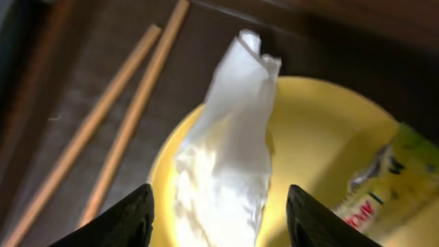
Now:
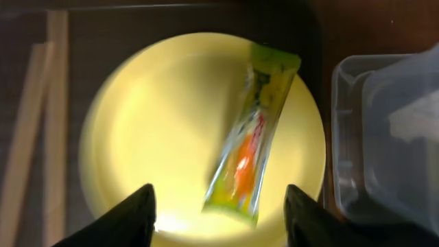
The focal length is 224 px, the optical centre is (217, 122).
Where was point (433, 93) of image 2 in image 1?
out of view
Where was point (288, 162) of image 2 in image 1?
out of view
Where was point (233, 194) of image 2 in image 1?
out of view
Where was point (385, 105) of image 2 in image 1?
out of view
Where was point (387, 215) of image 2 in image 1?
out of view
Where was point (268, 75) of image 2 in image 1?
[400, 165]
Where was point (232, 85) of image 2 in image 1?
[342, 153]
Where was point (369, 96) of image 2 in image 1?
out of view
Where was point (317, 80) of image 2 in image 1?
out of view
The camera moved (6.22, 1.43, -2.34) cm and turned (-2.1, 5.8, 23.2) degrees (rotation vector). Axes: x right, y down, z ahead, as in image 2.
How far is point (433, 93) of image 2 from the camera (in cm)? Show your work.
Match in image 1: out of view, so can't triangulate
Depth by eye ≈ 13.9 cm
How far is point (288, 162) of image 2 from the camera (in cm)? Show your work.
Match in image 1: out of view, so can't triangulate
Depth by eye ≈ 19.2 cm
